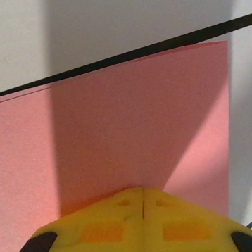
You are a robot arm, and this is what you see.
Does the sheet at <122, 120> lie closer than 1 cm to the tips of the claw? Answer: No.
